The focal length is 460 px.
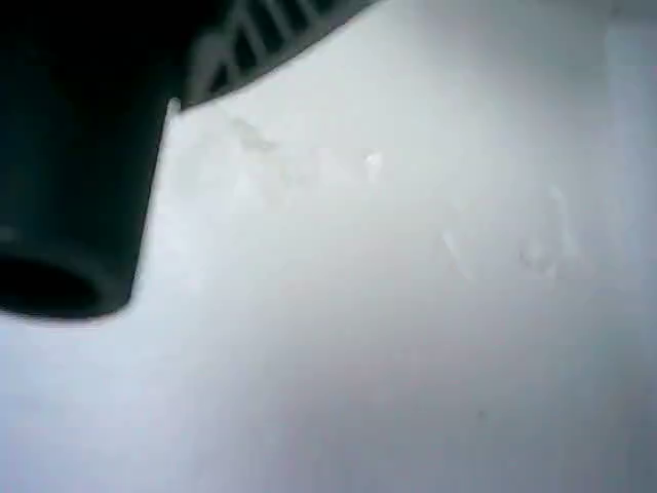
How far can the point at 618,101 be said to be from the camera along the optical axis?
98 millimetres

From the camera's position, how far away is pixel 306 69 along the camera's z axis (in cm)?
9.6

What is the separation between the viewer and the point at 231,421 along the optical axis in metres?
0.097

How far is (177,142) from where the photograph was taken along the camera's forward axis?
95 mm

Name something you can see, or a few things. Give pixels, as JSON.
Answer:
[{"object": "sleeve", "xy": [71, 185]}]

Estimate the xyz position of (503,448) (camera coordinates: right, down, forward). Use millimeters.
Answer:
(38, 44, 98)

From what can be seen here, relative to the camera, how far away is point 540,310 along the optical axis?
0.322 feet

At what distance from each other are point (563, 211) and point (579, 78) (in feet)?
0.092

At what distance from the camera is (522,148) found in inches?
3.86

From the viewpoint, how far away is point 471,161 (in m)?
0.098

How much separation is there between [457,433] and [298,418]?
0.034 metres

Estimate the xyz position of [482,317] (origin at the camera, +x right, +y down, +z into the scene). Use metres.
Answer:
(0.034, 0.016, 0.098)

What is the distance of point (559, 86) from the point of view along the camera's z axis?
0.098 m

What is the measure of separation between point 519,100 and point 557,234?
1.15 inches

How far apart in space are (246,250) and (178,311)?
0.019 m
